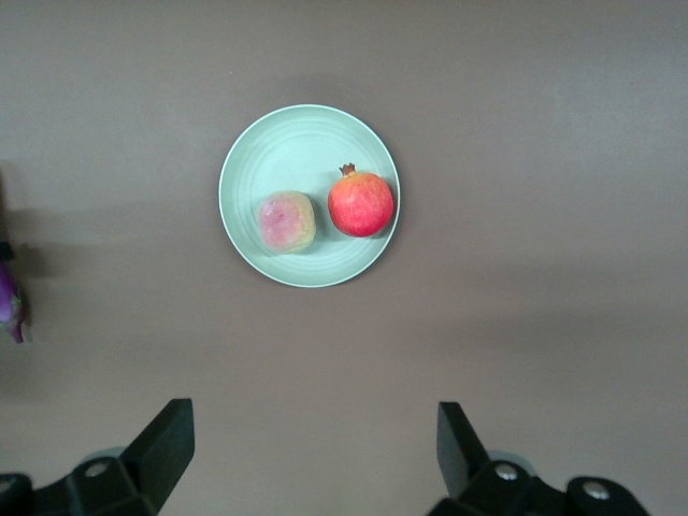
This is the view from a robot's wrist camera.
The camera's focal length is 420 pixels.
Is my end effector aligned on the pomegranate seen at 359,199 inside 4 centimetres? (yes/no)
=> no
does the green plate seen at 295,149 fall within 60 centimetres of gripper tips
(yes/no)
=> yes
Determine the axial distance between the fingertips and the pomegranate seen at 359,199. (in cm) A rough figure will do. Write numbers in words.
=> thirty-two centimetres
